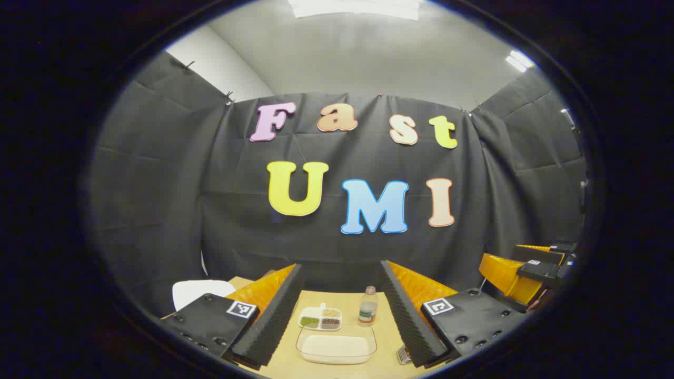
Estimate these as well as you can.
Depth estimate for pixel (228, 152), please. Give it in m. About 0.919 m
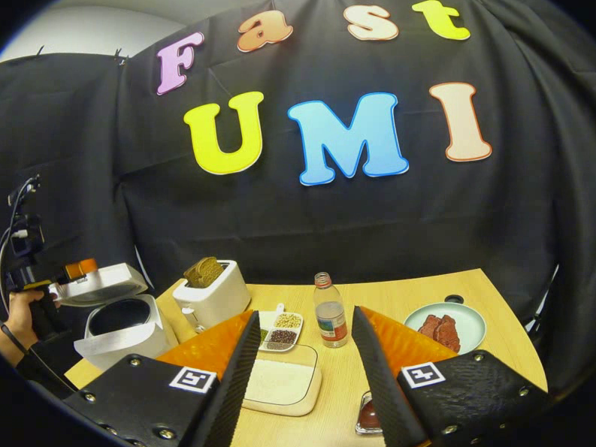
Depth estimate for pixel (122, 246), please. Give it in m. About 0.877 m
